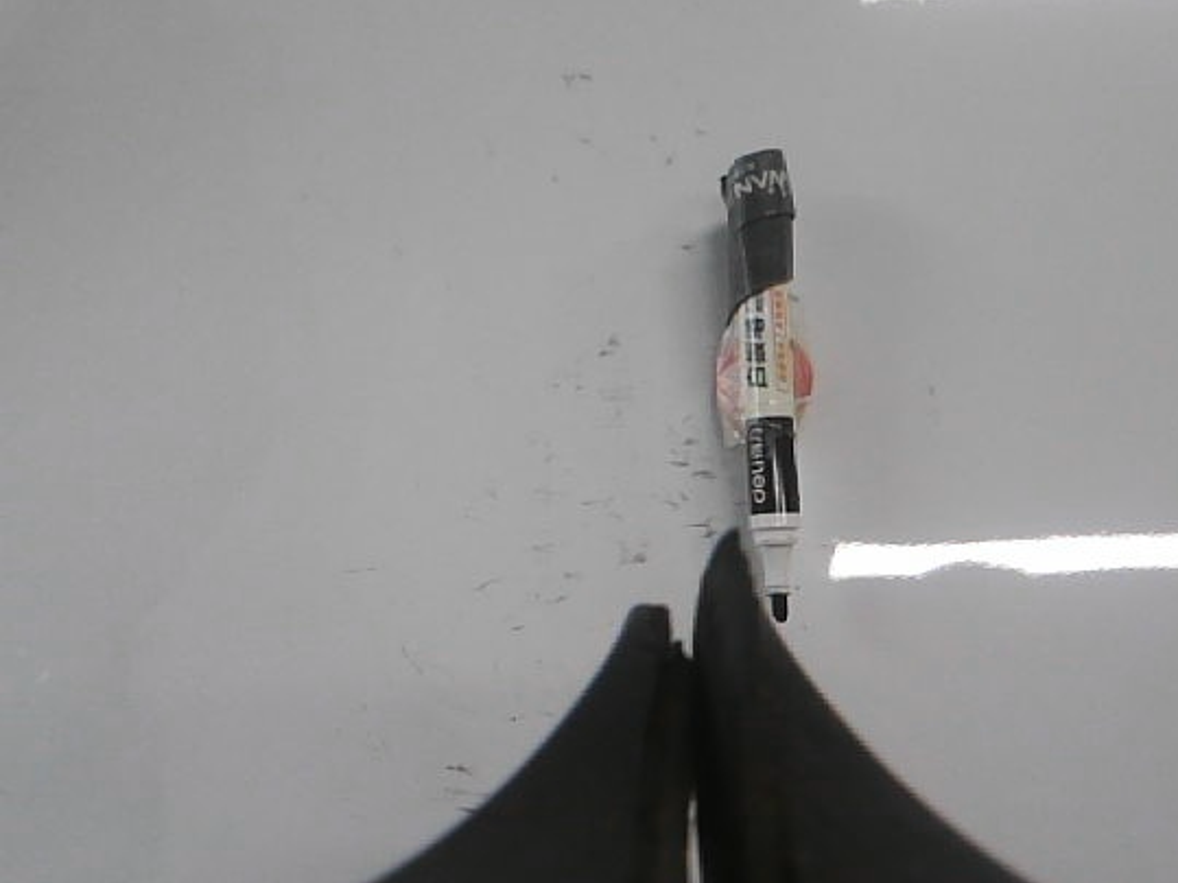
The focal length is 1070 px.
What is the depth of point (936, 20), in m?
0.357
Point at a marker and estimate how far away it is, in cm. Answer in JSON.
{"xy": [759, 339], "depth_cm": 31.5}
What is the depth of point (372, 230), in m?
0.353
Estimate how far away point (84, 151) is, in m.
0.363
